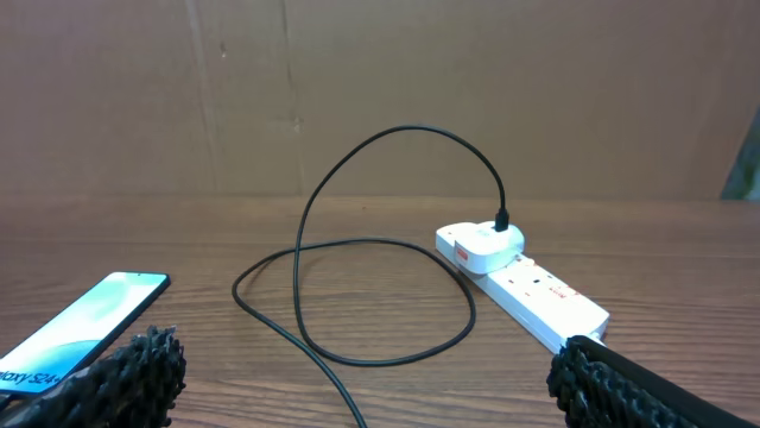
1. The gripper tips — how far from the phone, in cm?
approximately 37.7 centimeters
